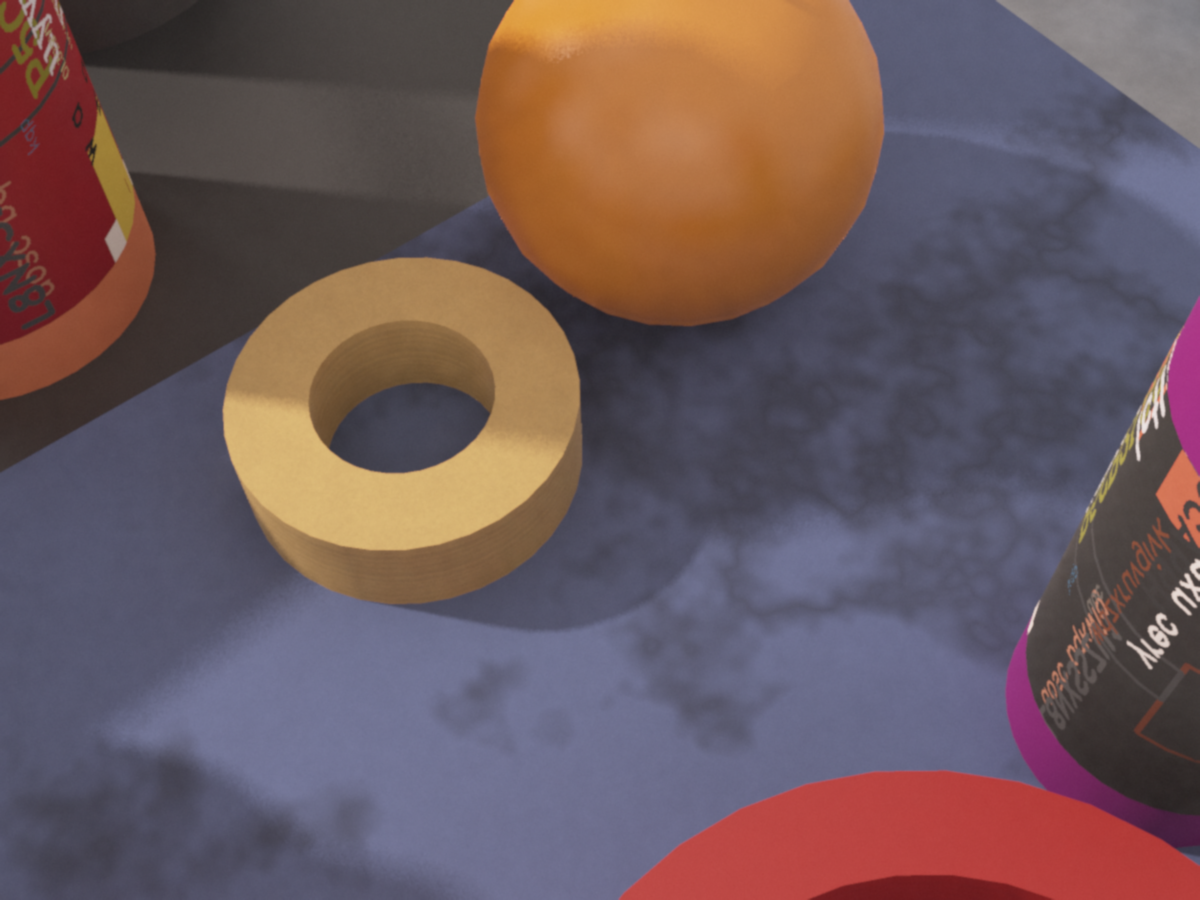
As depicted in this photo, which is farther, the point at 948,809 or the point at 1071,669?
the point at 1071,669

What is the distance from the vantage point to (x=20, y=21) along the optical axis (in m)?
0.229

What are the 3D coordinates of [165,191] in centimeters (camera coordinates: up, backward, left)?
(5.3, -30.4, 9.0)

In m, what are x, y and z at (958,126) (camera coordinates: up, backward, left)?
(0.068, -0.310, -0.076)

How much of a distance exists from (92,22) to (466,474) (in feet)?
0.503

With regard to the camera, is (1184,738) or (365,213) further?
(365,213)

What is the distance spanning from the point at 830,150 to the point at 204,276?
12.8cm

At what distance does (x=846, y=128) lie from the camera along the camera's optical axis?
0.791 feet

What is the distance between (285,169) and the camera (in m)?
0.306

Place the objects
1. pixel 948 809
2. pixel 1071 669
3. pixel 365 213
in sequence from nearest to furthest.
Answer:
pixel 948 809 < pixel 1071 669 < pixel 365 213

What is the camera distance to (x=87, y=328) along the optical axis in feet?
0.900

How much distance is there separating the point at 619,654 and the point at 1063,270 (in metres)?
0.120

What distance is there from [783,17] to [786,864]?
0.133 meters

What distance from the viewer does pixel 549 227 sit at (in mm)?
246

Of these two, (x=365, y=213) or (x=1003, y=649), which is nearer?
(x=1003, y=649)

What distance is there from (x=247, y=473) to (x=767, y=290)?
0.094m

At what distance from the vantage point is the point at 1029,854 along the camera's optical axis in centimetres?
17.8

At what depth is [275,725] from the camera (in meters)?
0.239

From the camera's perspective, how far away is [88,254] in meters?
0.265

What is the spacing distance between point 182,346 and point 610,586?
0.097 m

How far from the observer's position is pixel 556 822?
230 mm

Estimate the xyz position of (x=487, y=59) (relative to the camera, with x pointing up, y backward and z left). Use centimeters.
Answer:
(6.8, -25.5, 2.0)

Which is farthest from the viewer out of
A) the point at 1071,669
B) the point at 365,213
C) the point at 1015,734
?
the point at 365,213
